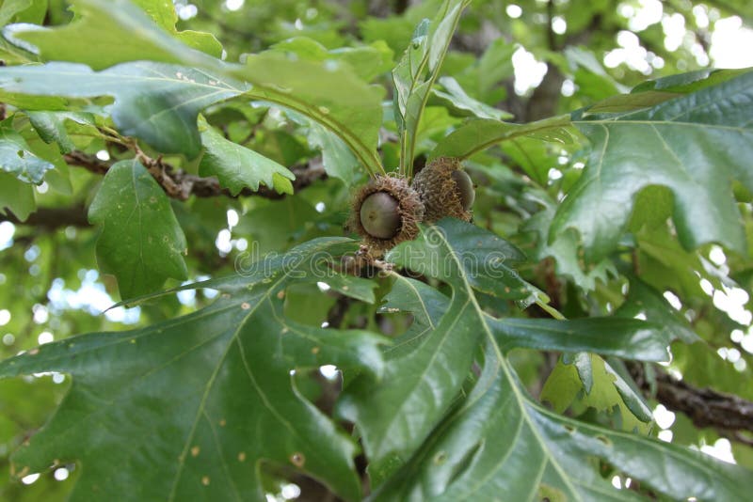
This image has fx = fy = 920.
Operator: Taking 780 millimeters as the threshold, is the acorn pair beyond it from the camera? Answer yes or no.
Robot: No.
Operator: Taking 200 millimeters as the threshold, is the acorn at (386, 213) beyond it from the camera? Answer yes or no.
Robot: Yes.
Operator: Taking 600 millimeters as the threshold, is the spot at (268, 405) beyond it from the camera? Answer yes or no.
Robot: No.
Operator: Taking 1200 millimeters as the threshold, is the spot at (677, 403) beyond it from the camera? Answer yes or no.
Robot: No.
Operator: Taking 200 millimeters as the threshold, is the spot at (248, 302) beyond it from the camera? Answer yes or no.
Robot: Yes.
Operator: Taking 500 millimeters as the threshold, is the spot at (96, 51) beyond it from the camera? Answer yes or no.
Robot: No.
